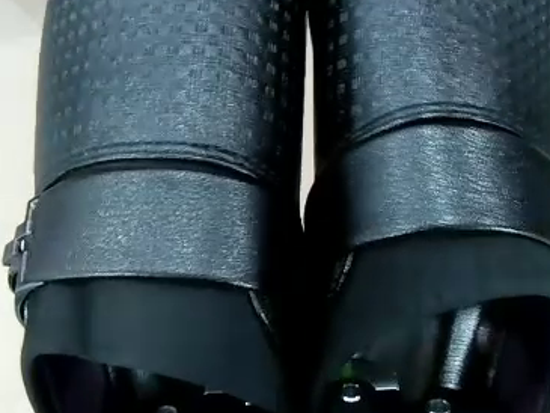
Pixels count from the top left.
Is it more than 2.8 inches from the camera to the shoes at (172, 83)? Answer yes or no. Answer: yes
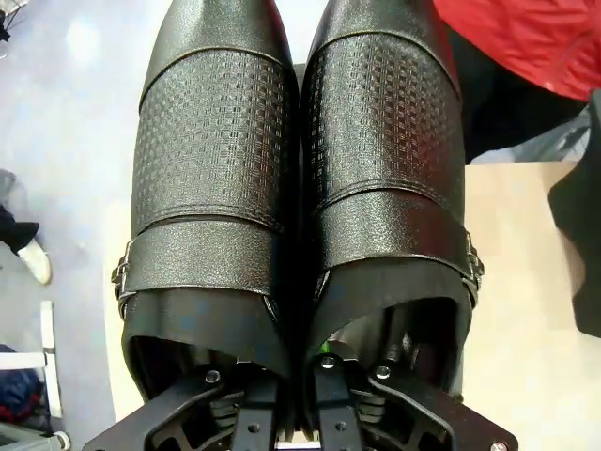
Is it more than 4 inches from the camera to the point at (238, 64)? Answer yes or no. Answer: yes
